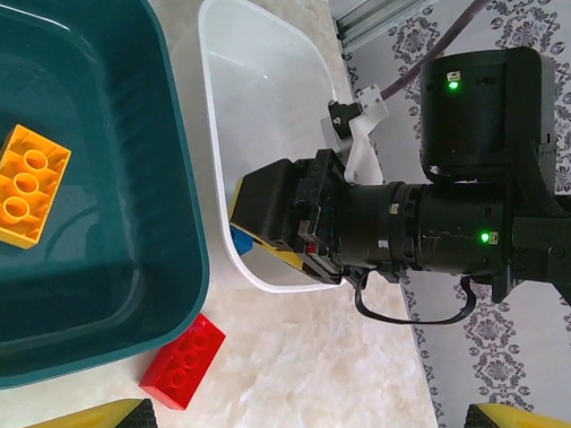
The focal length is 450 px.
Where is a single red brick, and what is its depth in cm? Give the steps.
Position in the image: (182, 363)
Endpoints: (158, 400), (209, 320)
Apparent span = sqrt((209 - 158)^2 + (400 - 320)^2) = 95 px
Actual span: about 6.6 cm
Distance from the camera = focal length * actual span / apparent span = 450 * 6.6 / 95 = 31.3 cm
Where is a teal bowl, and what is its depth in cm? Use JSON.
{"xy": [167, 155], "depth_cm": 29.8}
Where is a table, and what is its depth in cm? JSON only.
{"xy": [314, 382], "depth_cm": 44.4}
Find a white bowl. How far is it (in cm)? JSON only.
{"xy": [248, 77], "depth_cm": 44.1}
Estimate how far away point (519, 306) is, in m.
0.591
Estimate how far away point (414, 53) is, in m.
0.622
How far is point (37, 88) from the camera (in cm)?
29.0
